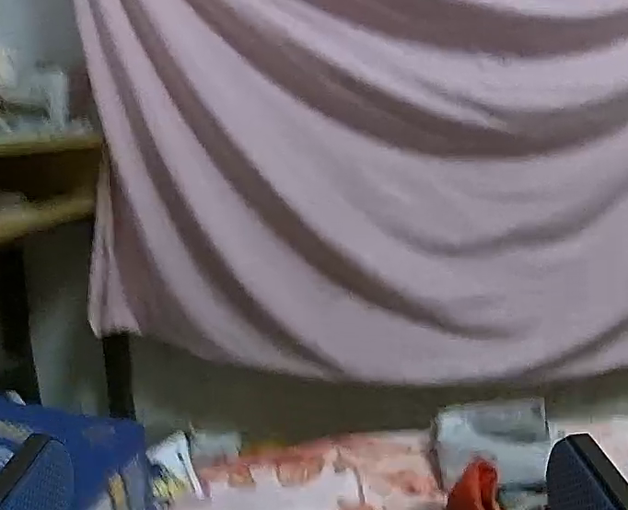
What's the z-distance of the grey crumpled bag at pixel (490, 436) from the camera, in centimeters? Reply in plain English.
The photo places the grey crumpled bag at pixel (490, 436) at a depth of 36.5 cm.
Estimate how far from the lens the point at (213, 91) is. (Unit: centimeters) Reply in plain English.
The photo places the point at (213, 91) at a depth of 104.0 cm.
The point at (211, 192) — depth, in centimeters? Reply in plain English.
Relative to the camera, the point at (211, 192) sits at a depth of 106.2 cm.
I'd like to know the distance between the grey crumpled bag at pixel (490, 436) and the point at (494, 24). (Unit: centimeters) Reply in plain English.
The actual distance between the grey crumpled bag at pixel (490, 436) and the point at (494, 24) is close to 89.4 cm.
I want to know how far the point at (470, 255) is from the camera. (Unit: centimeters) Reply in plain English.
The point at (470, 255) sits 108.2 cm from the camera.
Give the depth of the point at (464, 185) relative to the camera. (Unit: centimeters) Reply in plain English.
The distance between the lens and the point at (464, 185) is 107.7 cm.
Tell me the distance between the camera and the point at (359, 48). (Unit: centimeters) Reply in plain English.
The camera's distance to the point at (359, 48) comes out to 103.7 cm.
